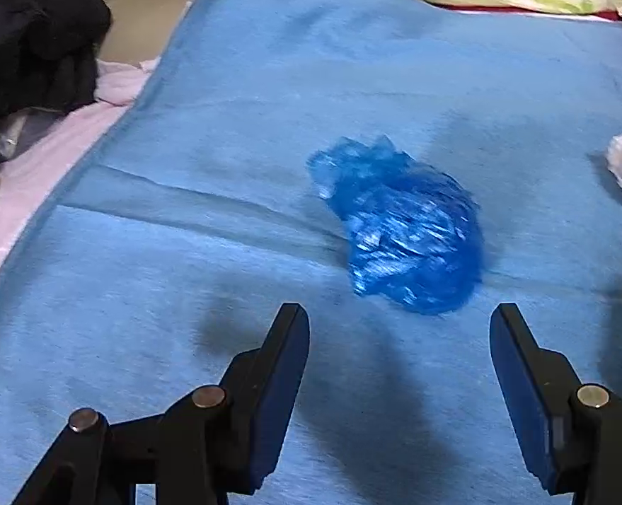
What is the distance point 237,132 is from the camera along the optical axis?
14.35 inches

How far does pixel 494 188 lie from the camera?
0.875ft

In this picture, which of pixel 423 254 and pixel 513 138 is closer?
pixel 423 254

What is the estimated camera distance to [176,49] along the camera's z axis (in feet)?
1.604

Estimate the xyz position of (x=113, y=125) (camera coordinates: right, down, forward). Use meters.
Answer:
(-0.220, -0.128, 0.424)

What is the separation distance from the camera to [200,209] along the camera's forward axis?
298 millimetres

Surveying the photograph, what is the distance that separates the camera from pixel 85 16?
1.592ft

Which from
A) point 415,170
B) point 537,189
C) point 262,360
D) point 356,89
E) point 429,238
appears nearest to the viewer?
point 262,360

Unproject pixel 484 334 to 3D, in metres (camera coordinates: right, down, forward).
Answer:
(0.085, 0.042, 0.202)

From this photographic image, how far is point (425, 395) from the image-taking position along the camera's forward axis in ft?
0.616

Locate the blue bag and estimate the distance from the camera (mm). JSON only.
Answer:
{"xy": [408, 230], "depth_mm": 188}

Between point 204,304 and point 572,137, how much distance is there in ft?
0.958

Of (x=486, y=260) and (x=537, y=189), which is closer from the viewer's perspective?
(x=486, y=260)

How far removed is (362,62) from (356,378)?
1.156 ft

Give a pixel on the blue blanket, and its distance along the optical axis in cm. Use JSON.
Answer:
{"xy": [226, 156], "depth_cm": 34.2}

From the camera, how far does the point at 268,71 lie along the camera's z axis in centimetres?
44.6

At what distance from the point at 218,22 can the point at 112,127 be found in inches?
7.74

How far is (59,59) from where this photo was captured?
1.526 feet

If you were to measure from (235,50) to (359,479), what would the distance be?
1.552 feet
